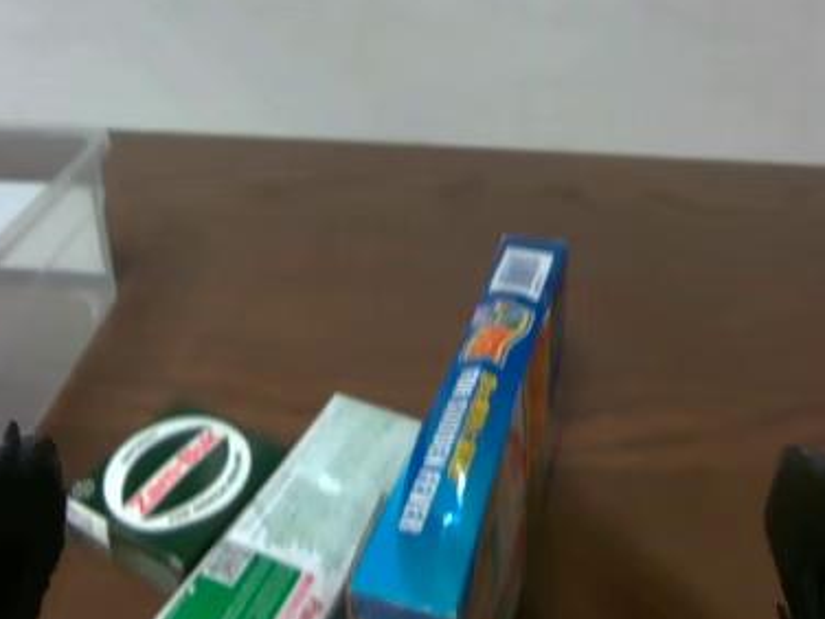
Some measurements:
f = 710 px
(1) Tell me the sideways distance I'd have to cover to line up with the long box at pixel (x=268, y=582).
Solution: 4.9 cm left
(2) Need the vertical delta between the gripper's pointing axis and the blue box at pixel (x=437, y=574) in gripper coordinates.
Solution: 6.4 cm down
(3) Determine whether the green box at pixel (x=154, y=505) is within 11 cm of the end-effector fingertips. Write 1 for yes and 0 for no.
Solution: 0
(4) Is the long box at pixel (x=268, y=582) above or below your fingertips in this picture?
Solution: below
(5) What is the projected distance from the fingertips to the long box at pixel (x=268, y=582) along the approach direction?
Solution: 9.5 cm
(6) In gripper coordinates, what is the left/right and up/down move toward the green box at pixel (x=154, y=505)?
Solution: 9.8 cm left, 12.9 cm down
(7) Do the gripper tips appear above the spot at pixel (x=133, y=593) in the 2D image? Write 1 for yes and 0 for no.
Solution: 1
